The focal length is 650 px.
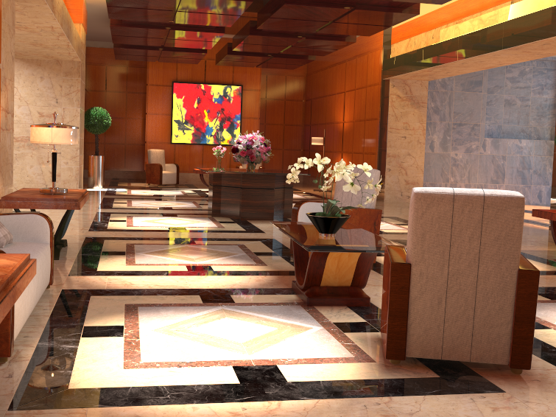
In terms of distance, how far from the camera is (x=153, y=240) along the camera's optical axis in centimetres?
760

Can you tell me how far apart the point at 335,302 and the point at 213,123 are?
14.0 m

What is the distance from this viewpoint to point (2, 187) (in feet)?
22.9

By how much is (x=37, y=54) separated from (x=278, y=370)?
34.3ft

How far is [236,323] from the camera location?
4.21 m

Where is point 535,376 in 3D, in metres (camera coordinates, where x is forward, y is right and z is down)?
(3.49, 1.33, 0.87)

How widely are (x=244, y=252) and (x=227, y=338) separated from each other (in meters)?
3.16

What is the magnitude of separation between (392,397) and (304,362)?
59 centimetres

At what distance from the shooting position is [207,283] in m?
5.39

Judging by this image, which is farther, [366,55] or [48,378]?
[366,55]

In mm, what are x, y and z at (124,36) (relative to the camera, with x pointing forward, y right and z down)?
(13042, -3117, -3500)

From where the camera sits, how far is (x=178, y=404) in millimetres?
2882

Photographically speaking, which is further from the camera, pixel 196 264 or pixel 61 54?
pixel 61 54

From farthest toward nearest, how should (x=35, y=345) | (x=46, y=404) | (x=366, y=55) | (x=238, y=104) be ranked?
1. (x=238, y=104)
2. (x=366, y=55)
3. (x=35, y=345)
4. (x=46, y=404)

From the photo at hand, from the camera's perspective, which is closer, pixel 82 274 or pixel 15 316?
pixel 15 316

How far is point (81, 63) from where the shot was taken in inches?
514

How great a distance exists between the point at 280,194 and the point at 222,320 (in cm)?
629

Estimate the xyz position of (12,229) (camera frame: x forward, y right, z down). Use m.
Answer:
(4.75, -1.97, 0.16)

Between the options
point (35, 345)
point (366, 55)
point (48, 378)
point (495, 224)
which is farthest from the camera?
point (366, 55)

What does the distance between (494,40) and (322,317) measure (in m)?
7.33

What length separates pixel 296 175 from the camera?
468 centimetres

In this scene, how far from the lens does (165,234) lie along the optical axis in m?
8.13

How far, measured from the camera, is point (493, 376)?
3.45 meters
